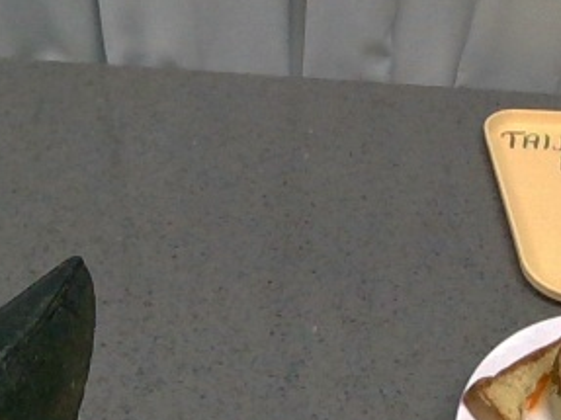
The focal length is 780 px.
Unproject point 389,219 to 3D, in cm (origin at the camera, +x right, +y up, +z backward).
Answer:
(7.9, -0.7, -56.2)

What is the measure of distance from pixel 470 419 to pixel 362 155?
0.285m

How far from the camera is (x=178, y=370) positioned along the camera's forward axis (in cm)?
45.2

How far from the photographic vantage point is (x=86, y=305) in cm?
10.1

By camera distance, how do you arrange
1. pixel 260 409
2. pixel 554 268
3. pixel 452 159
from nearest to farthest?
pixel 260 409 → pixel 554 268 → pixel 452 159

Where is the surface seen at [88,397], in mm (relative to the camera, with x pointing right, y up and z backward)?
(-102, -100, -438)

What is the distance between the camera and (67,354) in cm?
9.3

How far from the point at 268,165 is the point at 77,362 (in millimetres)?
521

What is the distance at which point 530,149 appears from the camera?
2.070 feet

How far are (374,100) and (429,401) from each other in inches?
13.23

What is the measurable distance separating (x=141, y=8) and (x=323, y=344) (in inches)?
15.07

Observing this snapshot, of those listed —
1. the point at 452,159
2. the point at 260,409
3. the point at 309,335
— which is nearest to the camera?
the point at 260,409

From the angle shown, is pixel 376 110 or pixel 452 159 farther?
pixel 376 110

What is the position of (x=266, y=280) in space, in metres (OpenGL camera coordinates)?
(-0.008, -0.045, -0.511)

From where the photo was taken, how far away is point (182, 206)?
22.57 inches

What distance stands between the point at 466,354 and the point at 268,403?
0.119 metres

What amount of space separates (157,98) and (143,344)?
291mm

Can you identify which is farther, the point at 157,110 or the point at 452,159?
the point at 157,110

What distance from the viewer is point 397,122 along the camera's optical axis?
669 millimetres

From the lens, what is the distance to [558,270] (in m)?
0.516

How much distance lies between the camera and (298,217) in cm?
56.3

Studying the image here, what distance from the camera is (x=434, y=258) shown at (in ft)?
1.733

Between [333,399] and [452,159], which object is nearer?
[333,399]
